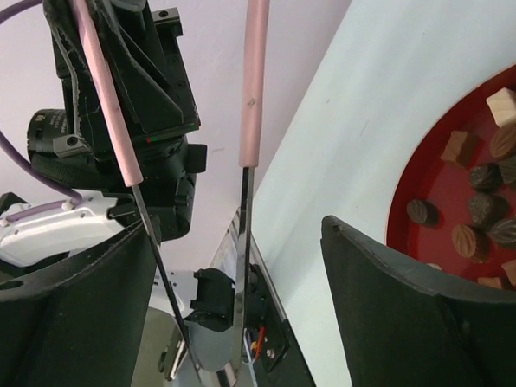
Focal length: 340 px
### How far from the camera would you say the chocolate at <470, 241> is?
30 cm or so.

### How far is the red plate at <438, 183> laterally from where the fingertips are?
21 cm right to line up with the red plate at <438, 183>.

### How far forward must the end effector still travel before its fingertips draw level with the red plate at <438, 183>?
About 15 cm.

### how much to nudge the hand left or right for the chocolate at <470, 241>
From here, 20 cm right.

